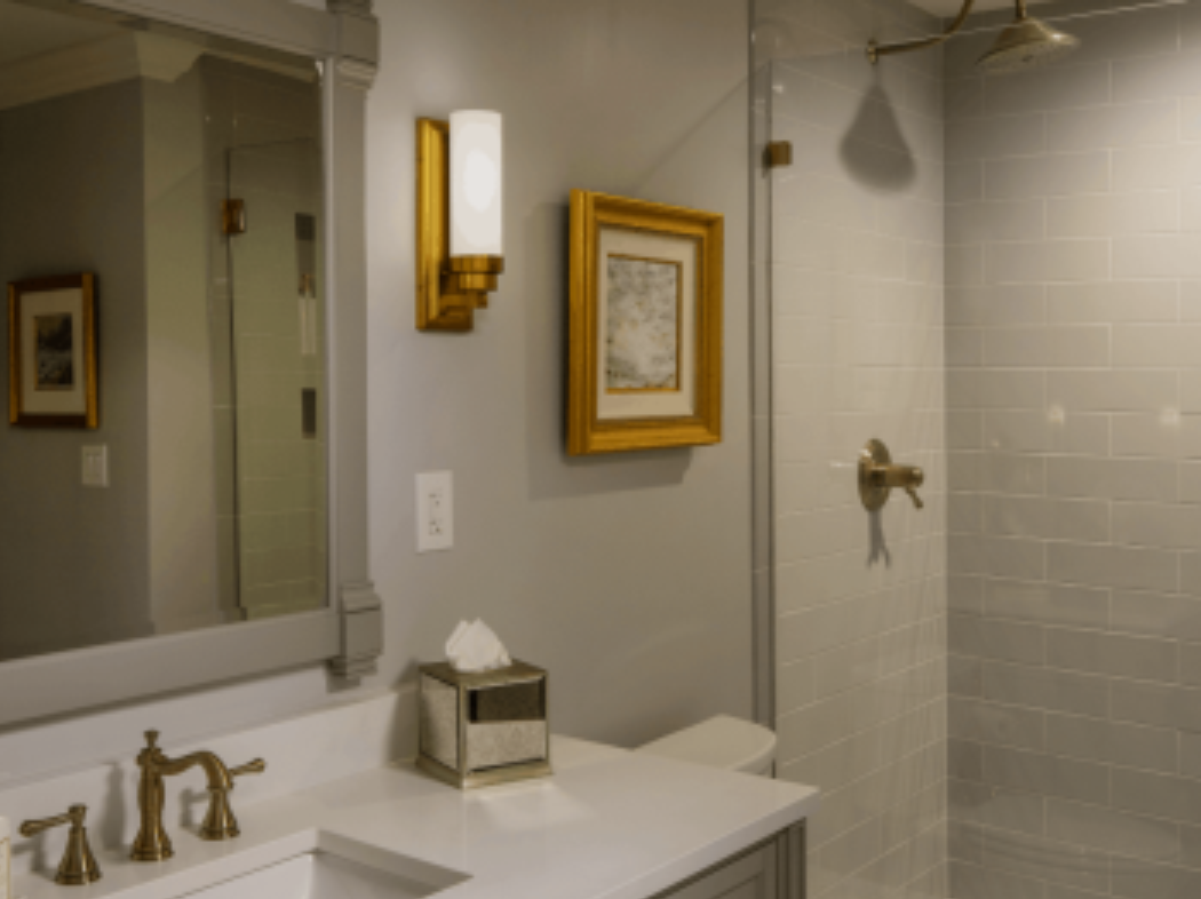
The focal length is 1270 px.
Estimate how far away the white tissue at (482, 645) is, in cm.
183.3
